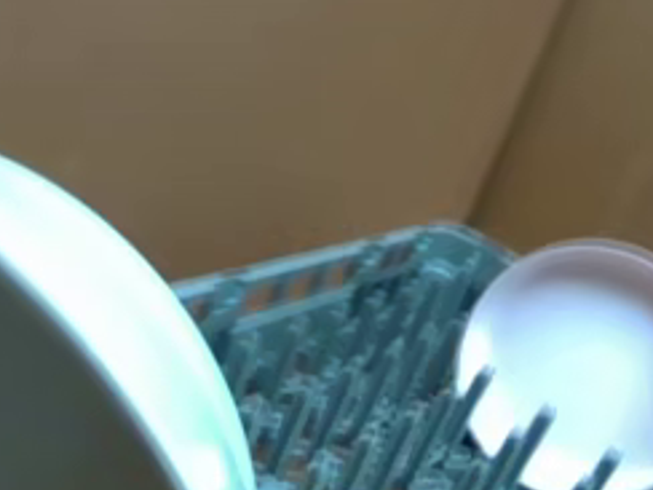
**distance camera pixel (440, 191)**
Roughly 111.3 cm

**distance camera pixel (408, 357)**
Roughly 74.5 cm

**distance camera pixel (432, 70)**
Roughly 95.8 cm

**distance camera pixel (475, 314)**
Roughly 68.9 cm

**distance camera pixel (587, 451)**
Roughly 63.8 cm

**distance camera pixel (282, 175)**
Roughly 84.9 cm

